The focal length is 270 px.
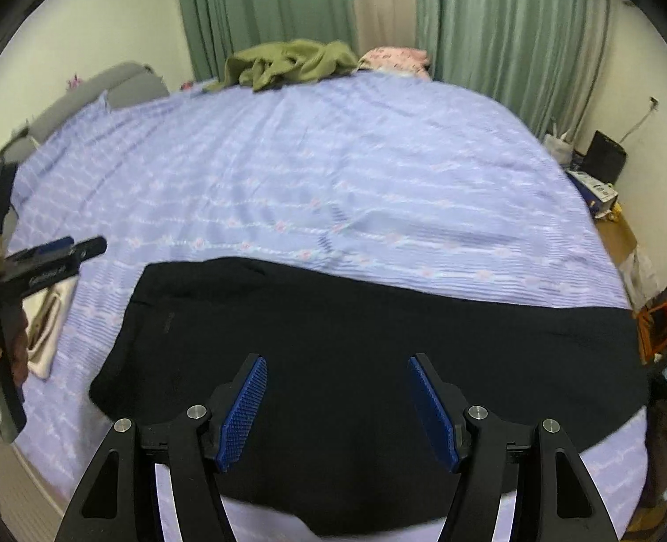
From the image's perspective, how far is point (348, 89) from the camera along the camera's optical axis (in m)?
0.837

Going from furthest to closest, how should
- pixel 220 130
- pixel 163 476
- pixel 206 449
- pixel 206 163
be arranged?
pixel 220 130 > pixel 206 163 > pixel 163 476 > pixel 206 449

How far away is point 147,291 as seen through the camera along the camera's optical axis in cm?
30.6

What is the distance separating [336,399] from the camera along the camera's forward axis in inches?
9.81

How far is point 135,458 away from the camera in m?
0.046

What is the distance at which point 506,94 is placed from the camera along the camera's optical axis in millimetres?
1416

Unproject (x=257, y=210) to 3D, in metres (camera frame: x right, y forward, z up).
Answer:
(-0.123, 0.426, 0.100)

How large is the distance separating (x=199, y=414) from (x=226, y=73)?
1550 millimetres

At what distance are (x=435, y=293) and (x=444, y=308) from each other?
1.02 inches

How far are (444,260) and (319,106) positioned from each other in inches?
24.36

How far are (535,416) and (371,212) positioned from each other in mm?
369

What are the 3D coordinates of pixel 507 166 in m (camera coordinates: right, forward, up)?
(0.427, 0.539, 0.266)

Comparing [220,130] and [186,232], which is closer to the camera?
[186,232]

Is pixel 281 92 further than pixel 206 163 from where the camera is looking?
Yes

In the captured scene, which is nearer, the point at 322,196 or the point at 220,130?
the point at 322,196

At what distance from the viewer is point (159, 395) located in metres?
0.236

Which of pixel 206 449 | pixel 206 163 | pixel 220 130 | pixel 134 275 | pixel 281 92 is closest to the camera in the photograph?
pixel 206 449

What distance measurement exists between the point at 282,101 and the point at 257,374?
86.2 cm

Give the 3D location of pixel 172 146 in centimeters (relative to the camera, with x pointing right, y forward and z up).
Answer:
(-46.3, 63.0, 36.5)

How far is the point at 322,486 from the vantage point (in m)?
0.190

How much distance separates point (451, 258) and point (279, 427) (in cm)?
31.1

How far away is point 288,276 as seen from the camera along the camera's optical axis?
1.047 ft

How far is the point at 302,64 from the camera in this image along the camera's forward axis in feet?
2.920
